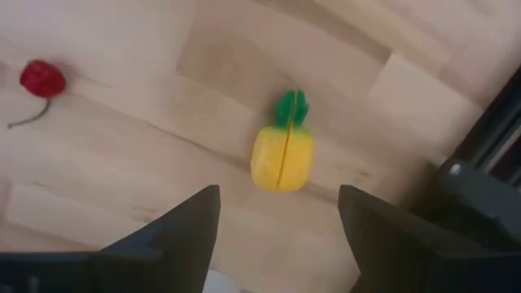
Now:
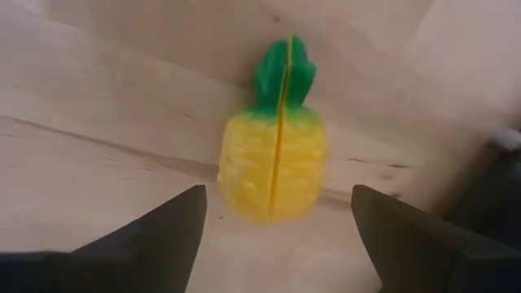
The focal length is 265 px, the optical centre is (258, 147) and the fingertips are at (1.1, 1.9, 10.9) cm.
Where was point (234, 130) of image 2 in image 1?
[263, 134]
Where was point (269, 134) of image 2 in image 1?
[281, 139]
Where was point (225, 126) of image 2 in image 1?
[257, 134]
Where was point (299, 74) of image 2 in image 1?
[300, 108]
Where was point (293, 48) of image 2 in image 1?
[297, 95]
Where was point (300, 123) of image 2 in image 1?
[300, 133]
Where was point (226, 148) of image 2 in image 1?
[257, 145]
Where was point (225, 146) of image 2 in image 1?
[256, 144]
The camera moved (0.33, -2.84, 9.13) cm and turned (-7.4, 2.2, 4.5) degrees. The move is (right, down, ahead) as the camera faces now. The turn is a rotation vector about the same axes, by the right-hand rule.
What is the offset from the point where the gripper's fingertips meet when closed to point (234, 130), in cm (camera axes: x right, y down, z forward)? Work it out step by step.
Match in image 1: (263, 134)
Lens distortion: small
With the camera's turn undone = (263, 134) rotated by (7.4, -2.2, -4.5) degrees = (250, 99)
Parallax in y = 99 - 130 = -31 px
Pixels from centre = 99 - 147 = -48 px
Depth = (focal length * move down - pixels from centre * move ahead) / parallax = (265 * (-2.84) - (-48) * 9.13) / (-31) = (-752.6 - (-438.24)) / (-31) = -314.36 / (-31) = 10.1 cm
Right of the camera = (x - centre x) * depth / focal length = (234 - 258) * 10.1 / 265 = -0.9 cm
Down from the camera = (y - centre y) * depth / focal length = (130 - 147) * 10.1 / 265 = -0.6 cm
Offset = (right, down, depth) - fingertips = (-0.9, -0.6, 10.1) - (1.1, 1.9, 10.9) = (-2.0, -2.5, -0.8) cm
Between the fingers? no
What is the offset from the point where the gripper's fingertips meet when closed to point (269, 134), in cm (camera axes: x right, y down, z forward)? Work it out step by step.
Match in image 1: (281, 139)
Lens distortion: small
With the camera's turn undone = (281, 139) rotated by (7.4, -2.2, -4.5) degrees = (269, 103)
Parallax in y = 103 - 134 = -31 px
Pixels from centre = 103 - 147 = -44 px
Depth = (focal length * move down - pixels from centre * move ahead) / parallax = (265 * (-2.84) - (-44) * 9.13) / (-31) = (-752.6 - (-401.72)) / (-31) = -350.88 / (-31) = 11.3 cm
Right of the camera = (x - centre x) * depth / focal length = (269 - 258) * 11.3 / 265 = 0.5 cm
Down from the camera = (y - centre y) * depth / focal length = (134 - 147) * 11.3 / 265 = -0.6 cm
Offset = (right, down, depth) - fingertips = (0.5, -0.6, 11.3) - (1.1, 1.9, 10.9) = (-0.6, -2.5, 0.4) cm
Between the fingers? no
